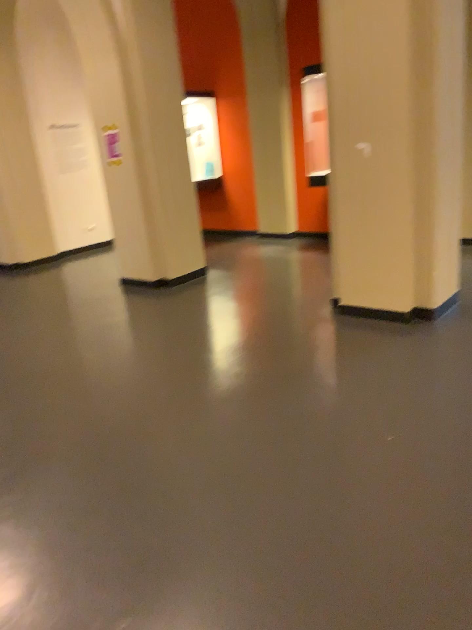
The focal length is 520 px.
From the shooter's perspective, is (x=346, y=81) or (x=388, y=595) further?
(x=346, y=81)

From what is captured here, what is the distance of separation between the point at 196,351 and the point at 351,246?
139 cm

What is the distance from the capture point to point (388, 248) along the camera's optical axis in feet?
12.2

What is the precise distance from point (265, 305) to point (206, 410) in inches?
74.8

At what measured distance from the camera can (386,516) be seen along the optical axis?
1.98 metres

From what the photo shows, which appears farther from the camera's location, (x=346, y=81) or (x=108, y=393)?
(x=346, y=81)

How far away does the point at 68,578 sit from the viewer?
1849 mm

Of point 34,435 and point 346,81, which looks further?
point 346,81

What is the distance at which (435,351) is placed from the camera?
3.35 m

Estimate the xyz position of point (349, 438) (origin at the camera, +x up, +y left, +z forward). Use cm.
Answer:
(-62, -55, 251)

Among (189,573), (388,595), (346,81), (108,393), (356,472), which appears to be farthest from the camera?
(346,81)

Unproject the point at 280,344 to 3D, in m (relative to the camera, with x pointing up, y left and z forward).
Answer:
(-0.26, -0.32, 3.73)

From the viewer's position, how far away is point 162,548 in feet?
6.36

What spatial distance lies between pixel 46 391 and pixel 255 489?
5.77 ft

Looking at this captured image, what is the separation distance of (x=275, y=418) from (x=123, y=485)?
0.85 m

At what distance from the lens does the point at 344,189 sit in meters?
3.82

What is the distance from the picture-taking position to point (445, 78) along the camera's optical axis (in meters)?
3.59

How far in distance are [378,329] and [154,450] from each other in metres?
1.98

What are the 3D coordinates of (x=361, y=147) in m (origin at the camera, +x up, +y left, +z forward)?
(1.11, -0.88, 3.64)

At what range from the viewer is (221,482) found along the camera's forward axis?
7.50ft

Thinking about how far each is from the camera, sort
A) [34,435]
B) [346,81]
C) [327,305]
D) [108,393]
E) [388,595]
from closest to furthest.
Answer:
[388,595]
[34,435]
[108,393]
[346,81]
[327,305]

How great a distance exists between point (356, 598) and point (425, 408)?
4.17 feet

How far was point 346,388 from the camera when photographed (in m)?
2.99
